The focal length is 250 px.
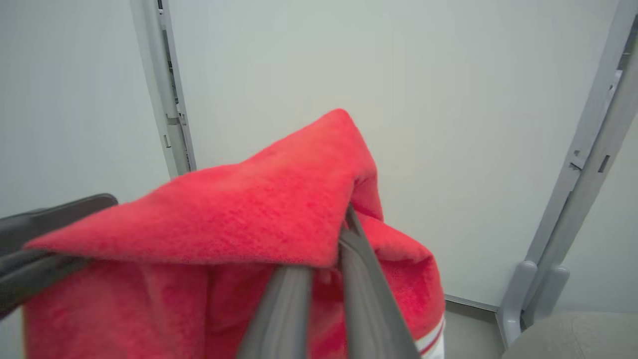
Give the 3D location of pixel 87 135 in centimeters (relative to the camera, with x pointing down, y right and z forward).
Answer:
(-9.1, -47.9, 48.9)

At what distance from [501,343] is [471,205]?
1.237 feet

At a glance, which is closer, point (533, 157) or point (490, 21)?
point (490, 21)

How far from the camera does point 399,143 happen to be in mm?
557

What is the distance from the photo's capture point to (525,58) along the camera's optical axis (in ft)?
1.408

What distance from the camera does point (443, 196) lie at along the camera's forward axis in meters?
0.565

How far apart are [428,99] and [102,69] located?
0.686 m

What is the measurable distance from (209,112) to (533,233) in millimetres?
863

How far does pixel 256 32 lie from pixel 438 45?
0.400 metres

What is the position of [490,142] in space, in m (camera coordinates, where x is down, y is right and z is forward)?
(-0.075, 0.351, 0.495)

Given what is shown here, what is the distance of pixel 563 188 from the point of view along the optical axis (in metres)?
0.479

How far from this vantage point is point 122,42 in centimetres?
52.2

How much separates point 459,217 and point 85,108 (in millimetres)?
839

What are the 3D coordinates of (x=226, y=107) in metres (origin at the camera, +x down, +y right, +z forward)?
(-0.201, -0.257, 0.676)

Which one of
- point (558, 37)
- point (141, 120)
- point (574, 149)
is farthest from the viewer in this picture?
point (141, 120)

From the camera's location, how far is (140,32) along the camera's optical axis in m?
0.559

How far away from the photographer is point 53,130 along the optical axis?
0.437 metres

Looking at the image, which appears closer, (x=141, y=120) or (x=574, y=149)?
(x=574, y=149)

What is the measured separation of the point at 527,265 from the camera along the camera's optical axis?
540 millimetres

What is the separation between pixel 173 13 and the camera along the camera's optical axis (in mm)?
622

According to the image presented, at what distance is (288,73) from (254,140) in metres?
0.209

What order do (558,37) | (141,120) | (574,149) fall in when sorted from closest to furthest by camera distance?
(558,37), (574,149), (141,120)
